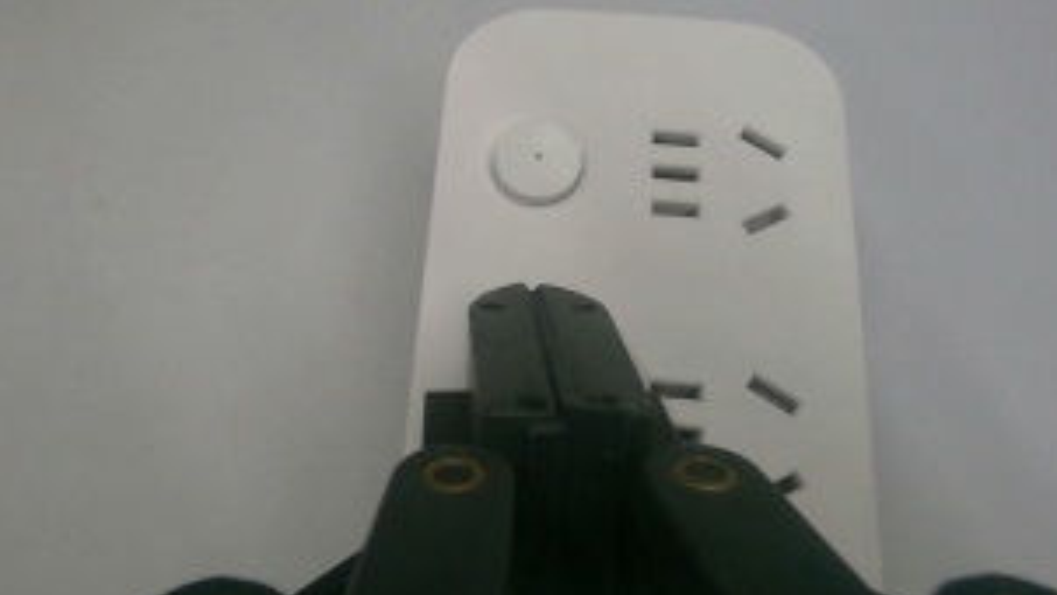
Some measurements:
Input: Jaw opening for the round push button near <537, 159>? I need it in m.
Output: 0.014
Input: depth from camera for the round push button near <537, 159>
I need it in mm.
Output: 121
